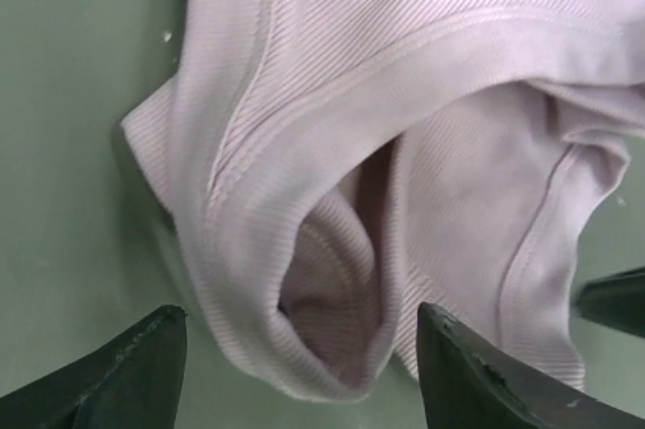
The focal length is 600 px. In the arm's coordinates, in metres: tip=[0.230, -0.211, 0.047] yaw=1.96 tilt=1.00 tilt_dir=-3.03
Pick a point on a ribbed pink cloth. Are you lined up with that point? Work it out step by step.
Ribbed pink cloth: pixel (424, 59)
Going straight down, the gripper lands at: (298, 319)
Offset right in the image ≈ 0.043 m
Offset up in the image ≈ 0.075 m
Image right, in the arm's axes = (cos(yaw), sin(yaw)) = (cos(1.96), sin(1.96)) = (-0.379, 0.925)
Image up, in the arm's axes = (-sin(yaw), cos(yaw)) = (-0.925, -0.379)
Move = offset right × image right + offset up × image up = 0.043 × (-0.379, 0.925) + 0.075 × (-0.925, -0.379) = (-0.086, 0.011) m
Goal = tip + move = (0.230, -0.211) + (-0.086, 0.011) = (0.144, -0.200) m
Length of the move = √((-0.086)² + 0.011²) = 0.087 m
Lined up (within 0.02 m)? 0.087 ≥ 0.02, so no
